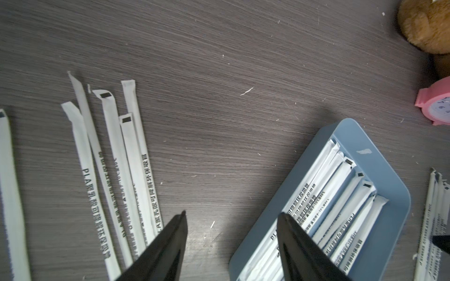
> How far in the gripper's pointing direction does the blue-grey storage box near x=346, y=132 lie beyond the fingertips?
About 15.0 centimetres, forward only.
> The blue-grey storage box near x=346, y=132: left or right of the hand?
Looks like right.
